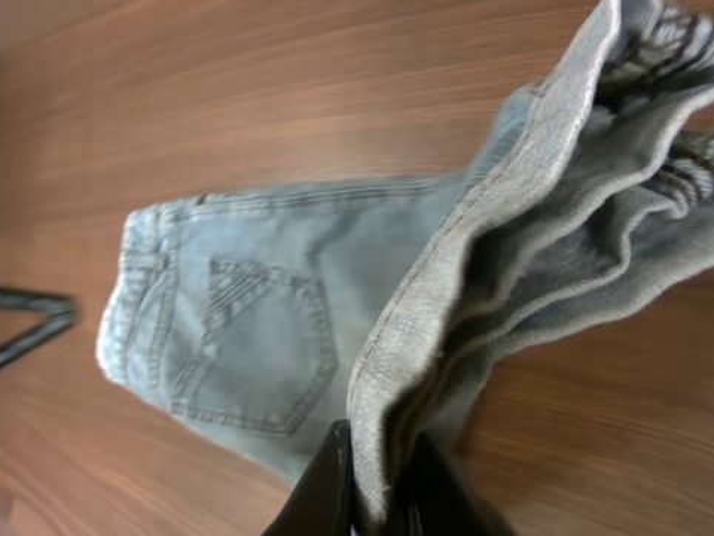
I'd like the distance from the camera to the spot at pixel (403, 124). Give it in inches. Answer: Its depth is about 13.2 inches.
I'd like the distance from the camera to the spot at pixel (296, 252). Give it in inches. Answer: Its depth is about 13.7 inches.
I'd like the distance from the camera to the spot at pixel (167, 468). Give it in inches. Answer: Its depth is about 18.1 inches.
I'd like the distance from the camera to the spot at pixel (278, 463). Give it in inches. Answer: Its depth is about 13.4 inches.
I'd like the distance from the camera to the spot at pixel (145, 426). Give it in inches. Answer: Its depth is about 19.1 inches.
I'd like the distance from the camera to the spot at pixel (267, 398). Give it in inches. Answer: Its depth is about 13.7 inches.
